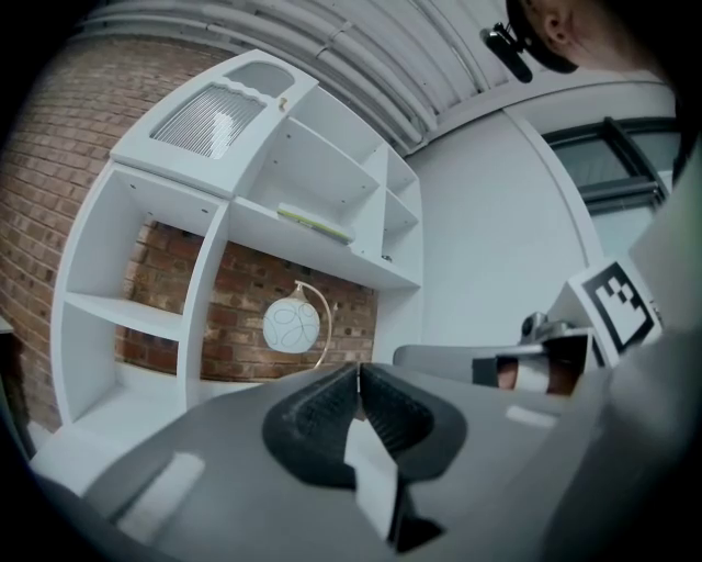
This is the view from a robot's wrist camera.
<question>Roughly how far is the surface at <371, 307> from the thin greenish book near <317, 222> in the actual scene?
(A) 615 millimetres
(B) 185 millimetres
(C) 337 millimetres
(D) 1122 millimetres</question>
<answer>A</answer>
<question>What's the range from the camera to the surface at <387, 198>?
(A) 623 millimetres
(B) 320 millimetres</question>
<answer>A</answer>
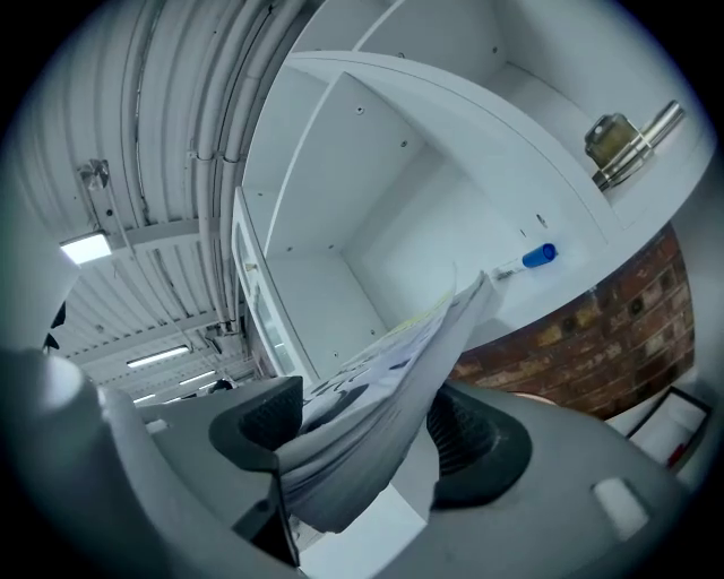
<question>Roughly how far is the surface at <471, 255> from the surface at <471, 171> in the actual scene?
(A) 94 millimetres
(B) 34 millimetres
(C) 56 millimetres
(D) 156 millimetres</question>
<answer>D</answer>
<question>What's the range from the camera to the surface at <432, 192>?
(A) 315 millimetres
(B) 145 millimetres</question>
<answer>A</answer>
